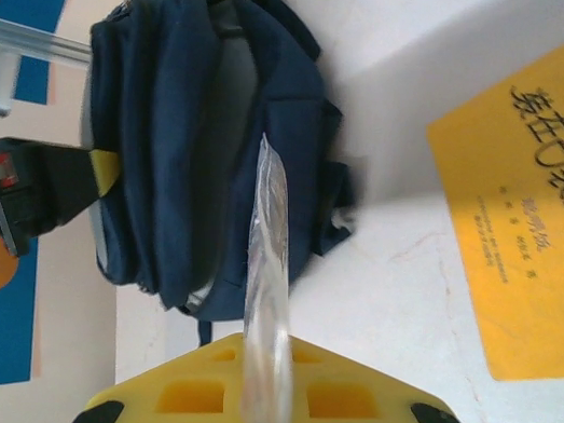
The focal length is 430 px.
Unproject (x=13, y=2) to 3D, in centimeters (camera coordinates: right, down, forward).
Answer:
(-48.8, -37.9, 73.1)

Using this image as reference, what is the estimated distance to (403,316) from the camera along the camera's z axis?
0.28m

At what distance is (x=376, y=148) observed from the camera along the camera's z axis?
30.3 cm

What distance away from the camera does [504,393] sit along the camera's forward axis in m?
0.22

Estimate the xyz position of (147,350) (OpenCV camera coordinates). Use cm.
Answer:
(-20.2, 20.8, 62.7)

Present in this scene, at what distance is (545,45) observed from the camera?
21.9 cm

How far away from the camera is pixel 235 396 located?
6.6 centimetres

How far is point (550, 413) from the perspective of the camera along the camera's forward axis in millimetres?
207

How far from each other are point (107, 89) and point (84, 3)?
0.61m

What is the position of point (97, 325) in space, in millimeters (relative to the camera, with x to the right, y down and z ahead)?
(-357, 220, 802)

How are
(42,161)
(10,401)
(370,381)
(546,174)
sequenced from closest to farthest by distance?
(370,381) < (546,174) < (42,161) < (10,401)

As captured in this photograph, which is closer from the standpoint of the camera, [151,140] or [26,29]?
[151,140]

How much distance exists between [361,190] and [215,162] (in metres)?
0.11

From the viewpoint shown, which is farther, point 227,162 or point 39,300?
point 39,300

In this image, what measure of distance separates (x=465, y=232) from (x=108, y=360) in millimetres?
770

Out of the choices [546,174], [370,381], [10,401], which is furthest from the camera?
[10,401]

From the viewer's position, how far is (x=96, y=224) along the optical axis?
0.35 meters

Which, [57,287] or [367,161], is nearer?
[367,161]

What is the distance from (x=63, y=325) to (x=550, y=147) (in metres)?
0.81

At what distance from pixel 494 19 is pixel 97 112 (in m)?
0.26

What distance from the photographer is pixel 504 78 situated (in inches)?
9.22

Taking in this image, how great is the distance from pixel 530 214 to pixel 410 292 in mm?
92

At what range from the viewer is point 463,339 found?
0.797ft
